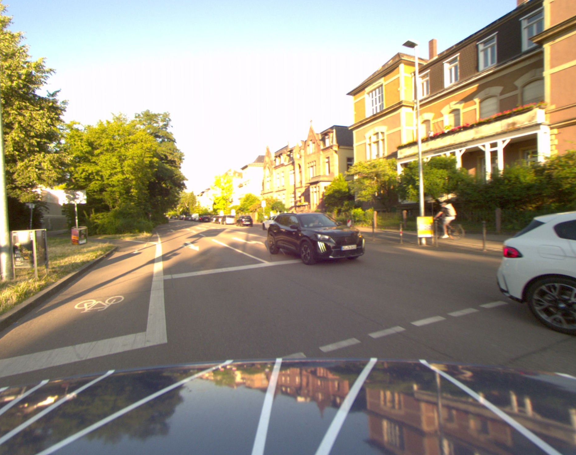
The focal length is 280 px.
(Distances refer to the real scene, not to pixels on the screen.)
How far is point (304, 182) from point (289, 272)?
3703 centimetres

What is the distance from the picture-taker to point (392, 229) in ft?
66.6

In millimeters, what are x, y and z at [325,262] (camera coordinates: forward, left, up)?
(7802, -1002, -953)

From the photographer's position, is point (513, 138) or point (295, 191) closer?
point (513, 138)

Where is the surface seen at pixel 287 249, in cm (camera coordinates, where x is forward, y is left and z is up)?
(907, 4, -69)

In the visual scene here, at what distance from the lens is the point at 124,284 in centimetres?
733

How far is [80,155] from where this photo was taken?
25.2 meters

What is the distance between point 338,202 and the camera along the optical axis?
3330 centimetres

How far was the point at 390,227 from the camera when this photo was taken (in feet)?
67.6

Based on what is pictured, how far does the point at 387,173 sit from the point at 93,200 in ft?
101

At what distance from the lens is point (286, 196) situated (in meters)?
51.3

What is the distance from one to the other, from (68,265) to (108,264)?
1.36 meters

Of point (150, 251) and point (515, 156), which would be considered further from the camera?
point (515, 156)

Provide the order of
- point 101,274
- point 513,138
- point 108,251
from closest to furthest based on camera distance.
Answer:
point 101,274
point 108,251
point 513,138

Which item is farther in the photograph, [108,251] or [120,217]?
[120,217]

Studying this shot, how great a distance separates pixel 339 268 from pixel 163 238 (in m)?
17.4

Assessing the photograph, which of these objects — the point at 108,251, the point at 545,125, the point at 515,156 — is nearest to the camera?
the point at 108,251

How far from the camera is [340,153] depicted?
37.2 m

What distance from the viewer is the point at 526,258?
357 cm

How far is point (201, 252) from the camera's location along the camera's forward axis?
502 inches

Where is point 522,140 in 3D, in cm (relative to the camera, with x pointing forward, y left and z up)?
(1759, -1439, 537)

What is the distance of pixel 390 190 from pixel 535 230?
2279 centimetres

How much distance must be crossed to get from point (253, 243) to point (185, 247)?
3.72m
